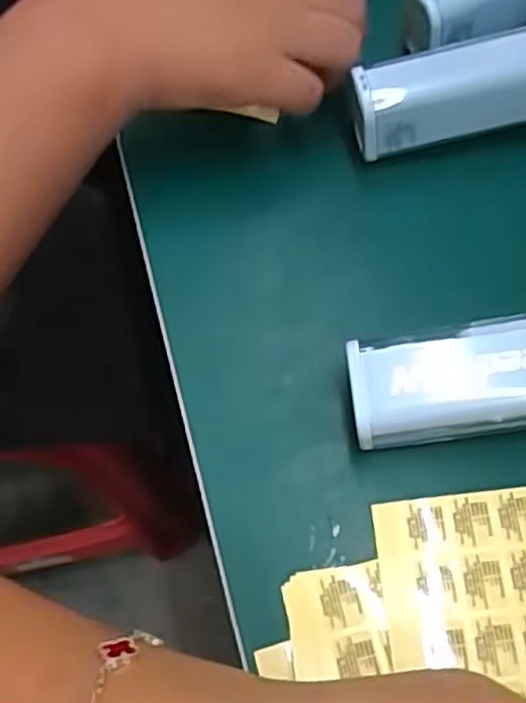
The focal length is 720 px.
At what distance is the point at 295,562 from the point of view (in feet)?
0.856

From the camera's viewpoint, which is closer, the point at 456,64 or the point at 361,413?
the point at 361,413

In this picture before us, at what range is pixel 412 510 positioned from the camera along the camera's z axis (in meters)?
0.263

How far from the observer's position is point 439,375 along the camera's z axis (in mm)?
256

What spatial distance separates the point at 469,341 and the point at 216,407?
104mm

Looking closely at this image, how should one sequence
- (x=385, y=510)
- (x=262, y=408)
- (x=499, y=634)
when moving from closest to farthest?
(x=499, y=634) → (x=385, y=510) → (x=262, y=408)

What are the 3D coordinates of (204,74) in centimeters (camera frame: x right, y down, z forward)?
(-2.3, -11.2, 30.0)

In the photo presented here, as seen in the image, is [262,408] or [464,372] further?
[262,408]

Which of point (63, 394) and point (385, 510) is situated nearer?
point (385, 510)

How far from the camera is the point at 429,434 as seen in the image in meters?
0.259

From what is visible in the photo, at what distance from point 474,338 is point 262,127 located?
158 millimetres

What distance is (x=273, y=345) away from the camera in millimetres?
301

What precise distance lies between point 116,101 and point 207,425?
134 mm

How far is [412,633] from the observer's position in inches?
9.54

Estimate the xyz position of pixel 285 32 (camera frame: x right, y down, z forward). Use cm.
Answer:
(1.0, -13.1, 30.0)

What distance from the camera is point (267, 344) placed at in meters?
0.301

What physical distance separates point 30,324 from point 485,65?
0.324 metres

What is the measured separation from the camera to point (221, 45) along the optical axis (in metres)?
0.294

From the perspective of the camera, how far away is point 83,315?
49.7cm

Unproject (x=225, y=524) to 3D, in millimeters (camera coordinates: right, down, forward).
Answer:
(-14, 66, 273)

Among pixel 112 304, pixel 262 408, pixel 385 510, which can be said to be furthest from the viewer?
pixel 112 304

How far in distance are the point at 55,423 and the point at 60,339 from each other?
0.255ft

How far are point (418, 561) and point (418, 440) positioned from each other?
1.73 inches
